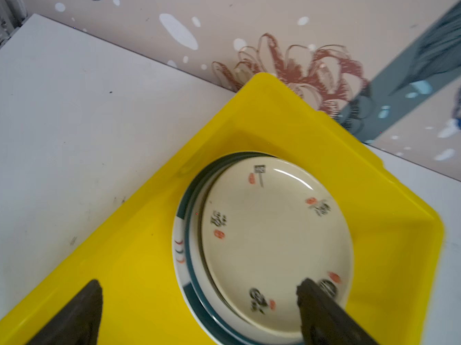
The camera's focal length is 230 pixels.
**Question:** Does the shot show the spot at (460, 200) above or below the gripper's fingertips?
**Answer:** The spot at (460, 200) appears above the gripper's fingertips in the shot.

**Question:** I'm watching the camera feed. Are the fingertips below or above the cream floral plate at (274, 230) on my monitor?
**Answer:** In the image, the fingertips are below the cream floral plate at (274, 230).

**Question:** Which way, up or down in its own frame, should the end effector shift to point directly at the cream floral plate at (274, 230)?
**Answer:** Shift down.

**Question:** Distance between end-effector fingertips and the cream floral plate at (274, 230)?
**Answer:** About 6.5 inches straight-line.

